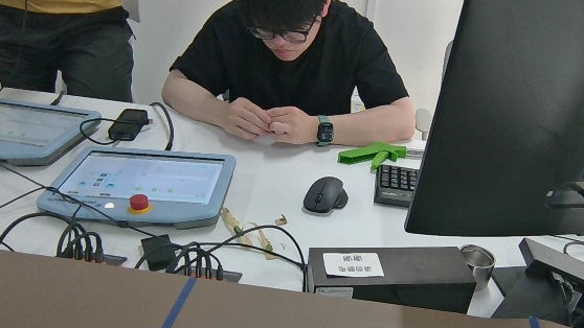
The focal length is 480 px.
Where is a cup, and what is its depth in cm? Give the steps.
Position in the image: (477, 257)
Endpoints: (473, 245), (487, 281)
Size in the image = √((487 − 473)² + (281 − 245)²) = 39 px
Physical size ≈ 6.1 cm
Depth = focal length × physical size / size in the image = 480 × 6.1 / 39 = 75.1 cm
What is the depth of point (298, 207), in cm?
89.7
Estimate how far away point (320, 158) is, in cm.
106.5
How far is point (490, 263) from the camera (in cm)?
74.7
